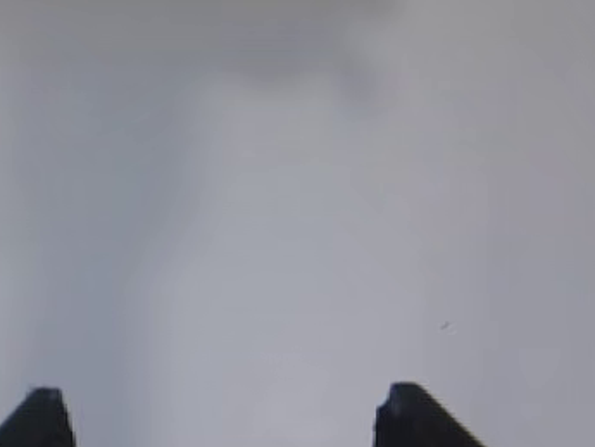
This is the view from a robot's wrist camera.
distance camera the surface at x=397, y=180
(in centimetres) The depth is 31.6 centimetres.
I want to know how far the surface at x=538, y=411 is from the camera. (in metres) Somewhere near 0.327 metres.
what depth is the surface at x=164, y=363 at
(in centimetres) About 31.8 centimetres.
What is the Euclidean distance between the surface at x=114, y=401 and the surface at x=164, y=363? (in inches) ~1.0 inches
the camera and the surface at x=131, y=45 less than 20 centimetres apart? no
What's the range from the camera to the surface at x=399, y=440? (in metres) Roughly 0.103 metres.
